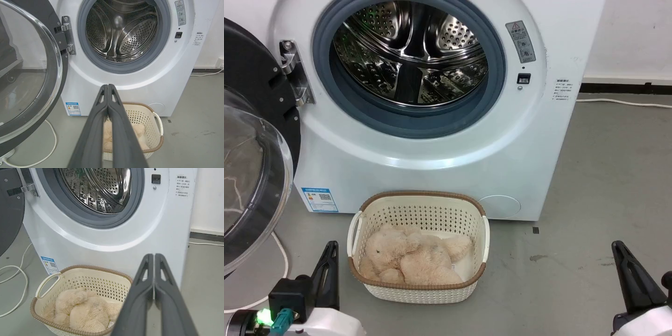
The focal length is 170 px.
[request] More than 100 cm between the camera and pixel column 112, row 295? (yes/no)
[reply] No
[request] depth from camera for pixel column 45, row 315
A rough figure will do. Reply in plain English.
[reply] Maybe 60 cm.
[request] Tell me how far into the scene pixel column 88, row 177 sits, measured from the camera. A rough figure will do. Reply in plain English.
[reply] About 74 cm from the camera.
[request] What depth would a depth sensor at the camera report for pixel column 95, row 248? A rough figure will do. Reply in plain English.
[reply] Close to 62 cm.
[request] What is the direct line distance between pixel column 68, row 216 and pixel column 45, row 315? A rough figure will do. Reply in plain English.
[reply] approx 33 cm
